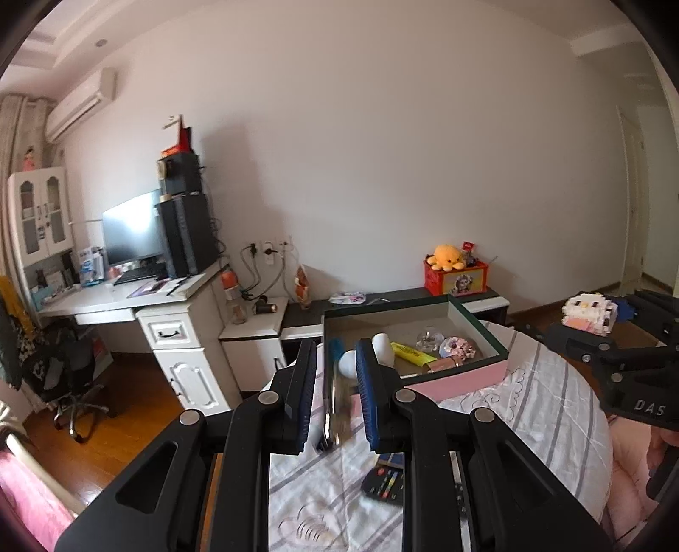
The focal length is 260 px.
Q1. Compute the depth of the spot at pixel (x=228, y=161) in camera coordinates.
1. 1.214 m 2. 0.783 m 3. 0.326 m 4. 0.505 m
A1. 1.

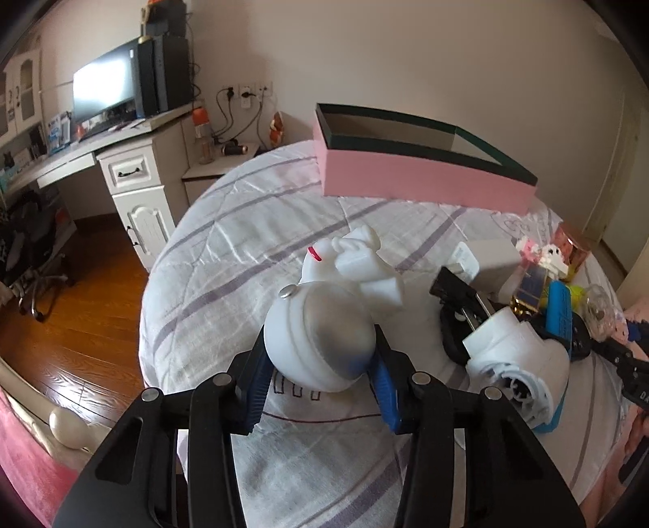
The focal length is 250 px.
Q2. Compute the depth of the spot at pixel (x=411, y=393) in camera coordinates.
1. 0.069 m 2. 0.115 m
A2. 1.

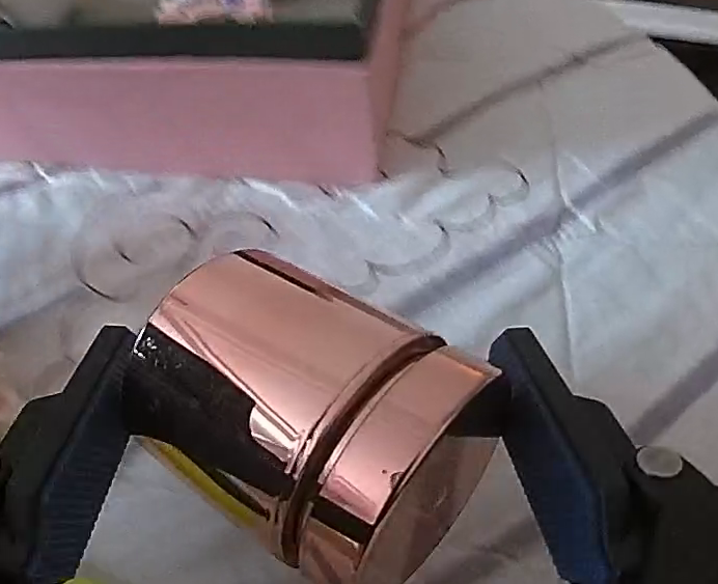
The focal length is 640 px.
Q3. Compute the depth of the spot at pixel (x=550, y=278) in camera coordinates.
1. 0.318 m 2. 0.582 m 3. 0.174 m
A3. 3.

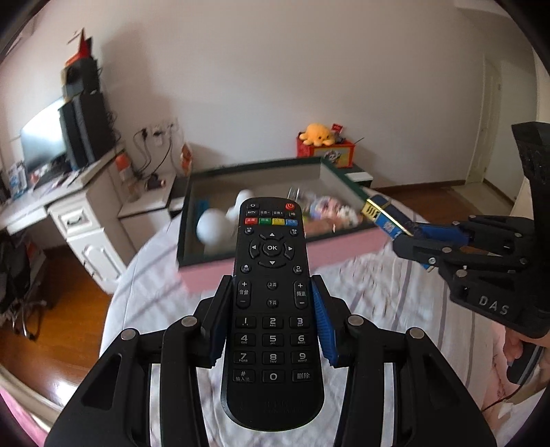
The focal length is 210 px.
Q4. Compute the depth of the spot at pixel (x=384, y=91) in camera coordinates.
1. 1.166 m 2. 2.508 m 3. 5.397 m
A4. 1.

